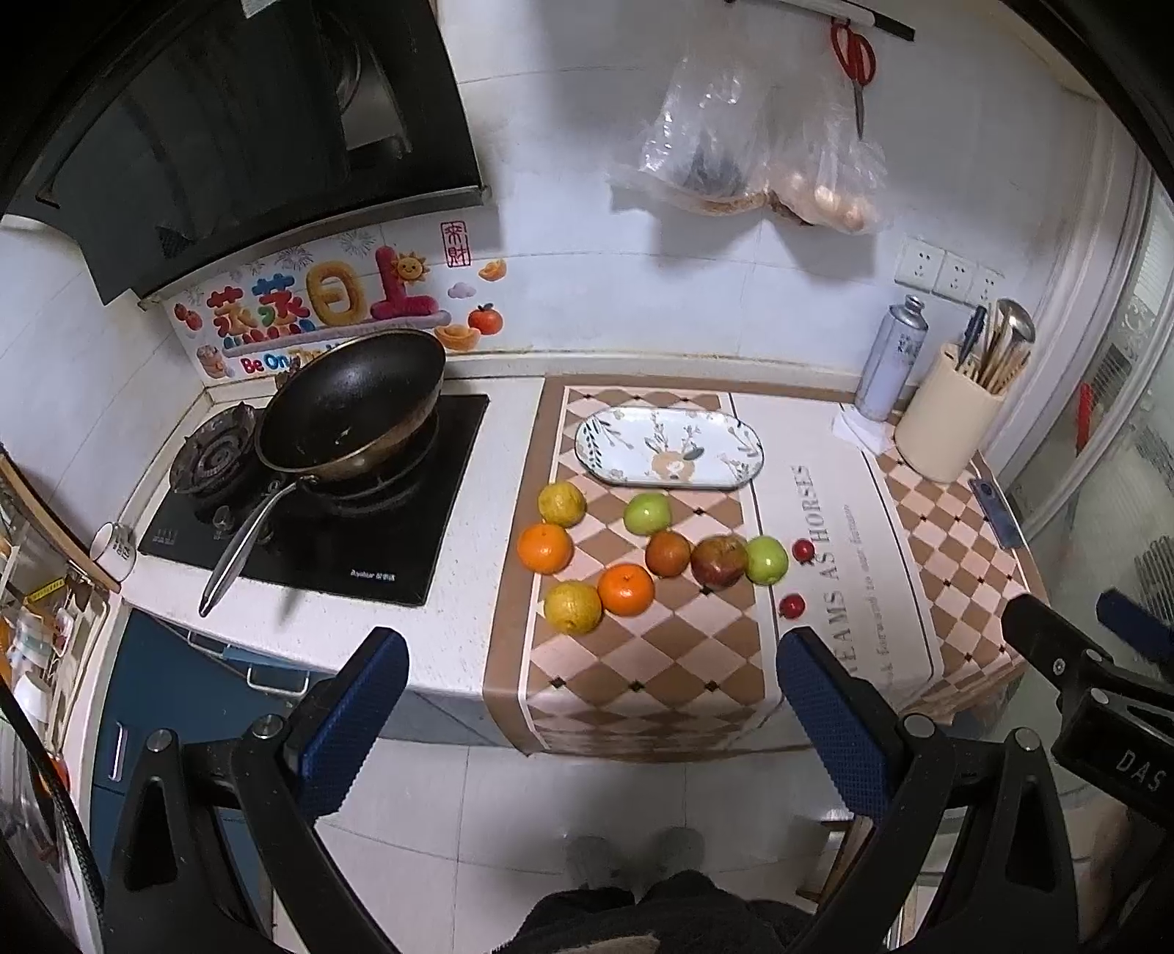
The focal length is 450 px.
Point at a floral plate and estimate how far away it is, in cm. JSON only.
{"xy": [625, 445], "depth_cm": 66.3}
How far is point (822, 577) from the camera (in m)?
0.519
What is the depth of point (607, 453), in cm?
65.3
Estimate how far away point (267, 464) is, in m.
0.470
